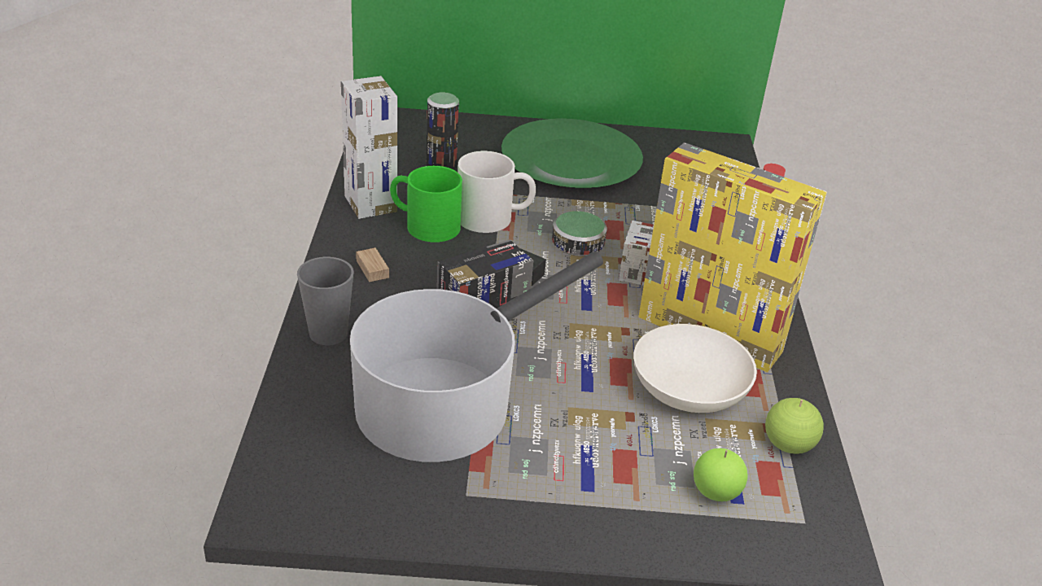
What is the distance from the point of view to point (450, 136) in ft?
5.881

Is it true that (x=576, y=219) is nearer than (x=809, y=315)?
Yes

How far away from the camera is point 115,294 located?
8.857 ft

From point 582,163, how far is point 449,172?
314 millimetres

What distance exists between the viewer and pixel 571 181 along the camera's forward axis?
182.9cm

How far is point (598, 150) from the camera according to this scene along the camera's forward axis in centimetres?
193.5

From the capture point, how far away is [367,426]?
1292 mm

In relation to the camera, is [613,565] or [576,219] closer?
[613,565]

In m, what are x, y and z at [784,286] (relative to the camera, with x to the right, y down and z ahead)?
(0.343, -0.009, 1.378)

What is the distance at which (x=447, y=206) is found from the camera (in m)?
1.634

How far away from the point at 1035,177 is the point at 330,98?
7.874ft

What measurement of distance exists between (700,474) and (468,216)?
0.632 m

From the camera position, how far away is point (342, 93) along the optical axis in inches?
64.59

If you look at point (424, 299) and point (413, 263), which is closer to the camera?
point (424, 299)

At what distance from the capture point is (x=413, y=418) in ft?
4.062

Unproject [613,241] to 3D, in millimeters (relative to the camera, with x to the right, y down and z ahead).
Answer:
(148, -83, 1702)

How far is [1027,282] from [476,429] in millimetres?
2318
